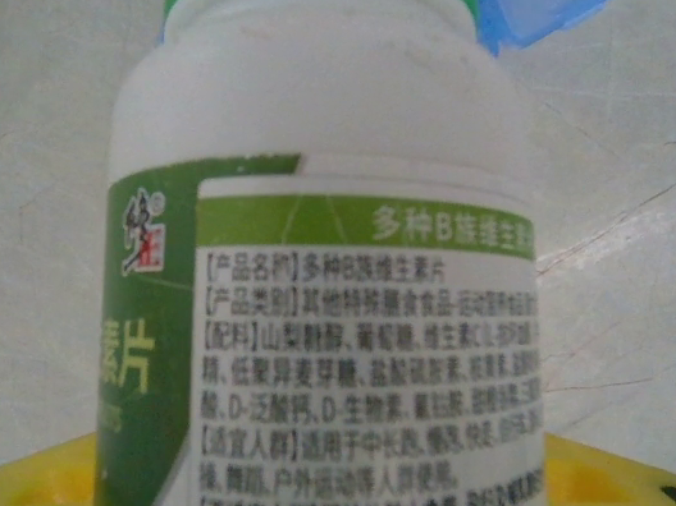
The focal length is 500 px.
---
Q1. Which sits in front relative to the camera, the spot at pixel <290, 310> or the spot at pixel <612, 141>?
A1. the spot at pixel <290, 310>

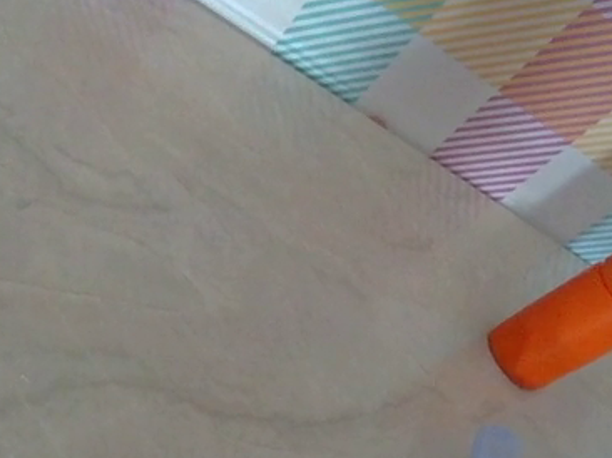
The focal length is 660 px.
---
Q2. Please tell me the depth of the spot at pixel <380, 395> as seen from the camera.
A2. approx. 378 mm

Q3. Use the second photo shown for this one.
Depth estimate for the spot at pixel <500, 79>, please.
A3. approx. 583 mm

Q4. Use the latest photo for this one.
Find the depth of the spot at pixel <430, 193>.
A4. approx. 579 mm

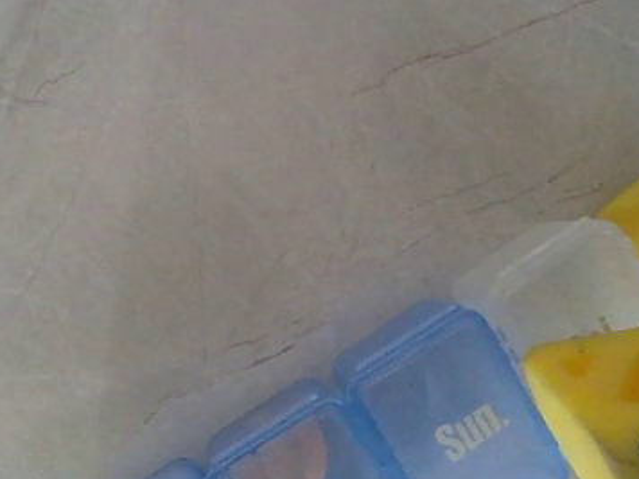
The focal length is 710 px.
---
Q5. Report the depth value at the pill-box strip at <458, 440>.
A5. approx. 122 mm

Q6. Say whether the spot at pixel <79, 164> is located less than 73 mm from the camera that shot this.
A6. no

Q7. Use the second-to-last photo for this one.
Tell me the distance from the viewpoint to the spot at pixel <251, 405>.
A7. approx. 313 mm

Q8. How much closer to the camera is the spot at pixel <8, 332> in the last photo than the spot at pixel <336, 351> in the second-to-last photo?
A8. 249 mm

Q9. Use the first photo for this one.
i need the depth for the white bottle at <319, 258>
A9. approx. 45 mm

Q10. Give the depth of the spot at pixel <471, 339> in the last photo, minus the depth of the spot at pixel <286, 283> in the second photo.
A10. -265 mm

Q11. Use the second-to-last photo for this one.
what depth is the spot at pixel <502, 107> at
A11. approx. 600 mm

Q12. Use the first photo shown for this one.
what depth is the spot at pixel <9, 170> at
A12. approx. 124 mm

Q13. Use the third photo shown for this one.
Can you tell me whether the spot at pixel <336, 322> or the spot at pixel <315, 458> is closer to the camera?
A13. the spot at pixel <315, 458>

